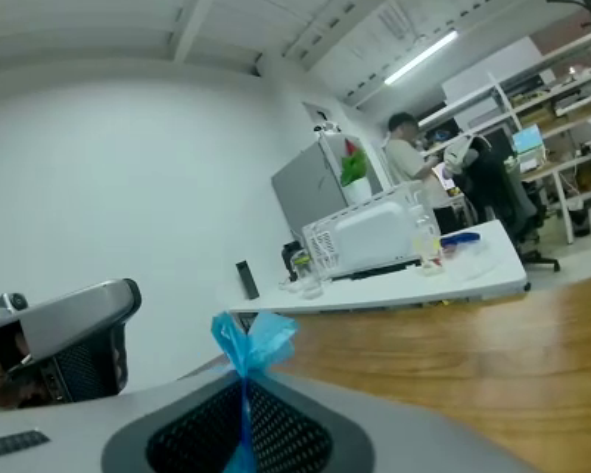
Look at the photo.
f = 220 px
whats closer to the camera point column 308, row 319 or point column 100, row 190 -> Point column 308, row 319.
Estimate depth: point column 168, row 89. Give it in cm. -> Approx. 125.8 cm.
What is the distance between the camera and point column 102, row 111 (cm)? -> Approx. 91.2 cm.
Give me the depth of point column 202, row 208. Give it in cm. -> Approx. 120.0 cm.
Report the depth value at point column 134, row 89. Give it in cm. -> Approx. 108.4 cm.
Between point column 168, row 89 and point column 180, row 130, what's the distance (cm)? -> Approx. 39.2 cm.
